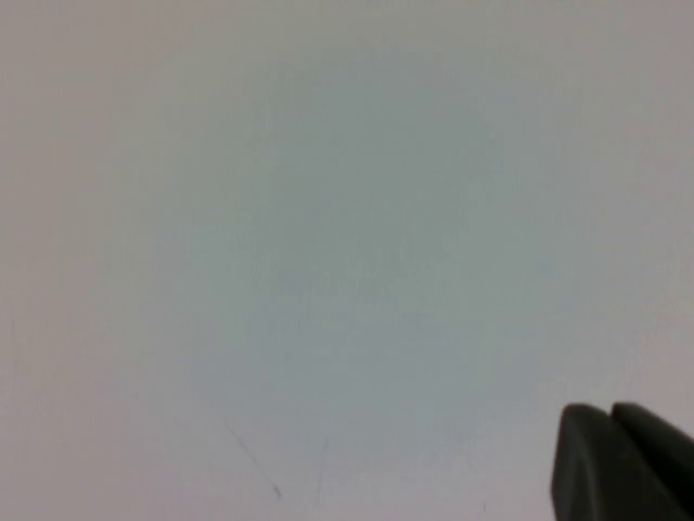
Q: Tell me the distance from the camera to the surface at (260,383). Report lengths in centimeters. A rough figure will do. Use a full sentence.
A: The distance from the camera to the surface at (260,383) is 38 cm.
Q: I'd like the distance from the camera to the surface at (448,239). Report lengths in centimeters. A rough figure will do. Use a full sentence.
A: From the lens, the surface at (448,239) is about 37 cm away.
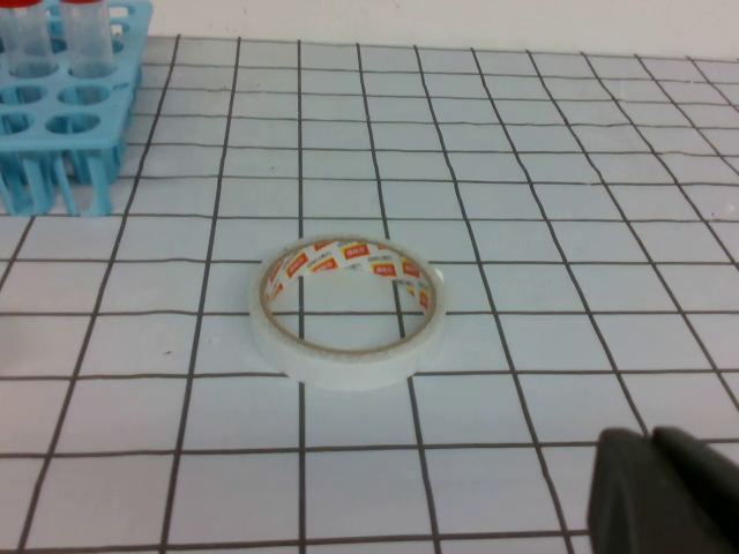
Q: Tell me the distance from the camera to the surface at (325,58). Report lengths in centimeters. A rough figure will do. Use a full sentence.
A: The distance from the camera to the surface at (325,58) is 51 cm.
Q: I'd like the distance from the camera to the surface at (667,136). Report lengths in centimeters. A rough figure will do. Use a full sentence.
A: From the lens, the surface at (667,136) is about 47 cm away.
